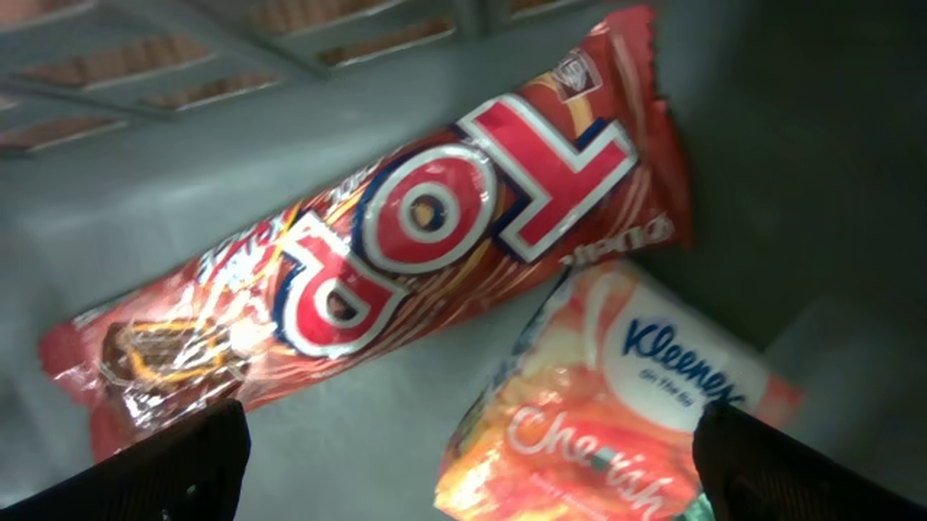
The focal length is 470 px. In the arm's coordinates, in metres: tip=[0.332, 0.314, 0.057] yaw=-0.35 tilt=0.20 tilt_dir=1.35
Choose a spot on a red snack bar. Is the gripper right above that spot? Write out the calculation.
Red snack bar: pixel (539, 188)
Where the gripper would land: (467, 348)
Offset right in the image: about 0.015 m
Offset up in the image: about 0.047 m
Image right, in the arm's axes = (cos(yaw), sin(yaw)) = (cos(-0.35), sin(-0.35)) = (0.939, -0.343)
Image up, in the arm's axes = (-sin(yaw), cos(yaw)) = (0.343, 0.939)
Move = offset right * image right + offset up * image up = 0.015 * (0.939, -0.343) + 0.047 * (0.343, 0.939) = (0.030, 0.039) m
Target = tip + move = (0.332, 0.314) + (0.030, 0.039) = (0.362, 0.353) m
Distance to move = sqrt(0.030^2 + 0.039^2) = 0.049 m
Lined up (within 0.02 m)? 0.049 >= 0.02, so no
